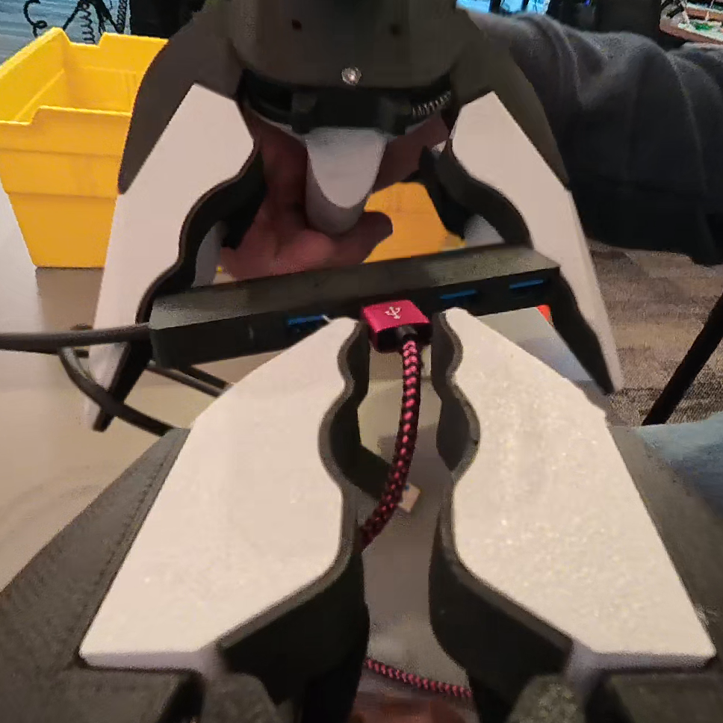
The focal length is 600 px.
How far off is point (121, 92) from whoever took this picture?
51.3 cm

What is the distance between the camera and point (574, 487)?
8.0 cm

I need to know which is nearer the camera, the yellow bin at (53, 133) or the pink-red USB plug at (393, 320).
the pink-red USB plug

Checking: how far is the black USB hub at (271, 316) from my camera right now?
14.8 cm

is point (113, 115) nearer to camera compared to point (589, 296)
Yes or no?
no

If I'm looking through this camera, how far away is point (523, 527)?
7.5 cm

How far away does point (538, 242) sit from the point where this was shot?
18.0 cm

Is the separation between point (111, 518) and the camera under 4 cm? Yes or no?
no

